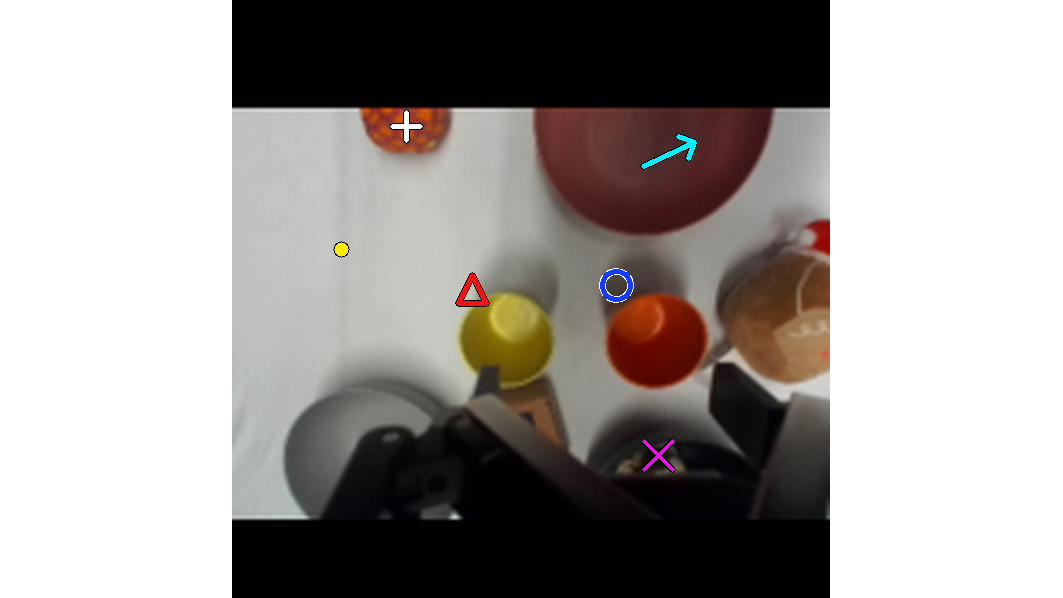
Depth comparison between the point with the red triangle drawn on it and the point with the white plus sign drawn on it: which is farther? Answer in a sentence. Between the point with the white plus sign drawn on it and the point with the red triangle drawn on it, the one that lies farther from the camera is the point with the red triangle drawn on it.
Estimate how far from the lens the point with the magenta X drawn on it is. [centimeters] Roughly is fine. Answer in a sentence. By my estimate, the point with the magenta X drawn on it is 39 centimetres from the camera.
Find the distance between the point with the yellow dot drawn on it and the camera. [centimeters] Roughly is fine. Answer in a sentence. From the lens, the point with the yellow dot drawn on it is about 40 centimetres away.
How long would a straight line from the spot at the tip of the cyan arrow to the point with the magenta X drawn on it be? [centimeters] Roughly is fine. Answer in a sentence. As the crow flies, the spot at the tip of the cyan arrow to the point with the magenta X drawn on it is 30 centimetres.
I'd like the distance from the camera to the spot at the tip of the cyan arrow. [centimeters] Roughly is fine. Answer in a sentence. Measured from the camera, the spot at the tip of the cyan arrow is 35 centimetres away.
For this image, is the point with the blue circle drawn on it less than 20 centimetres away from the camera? No
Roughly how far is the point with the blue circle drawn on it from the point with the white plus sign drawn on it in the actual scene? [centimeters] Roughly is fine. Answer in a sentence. The 3D distance between the point with the blue circle drawn on it and the point with the white plus sign drawn on it comes to 23 centimetres.
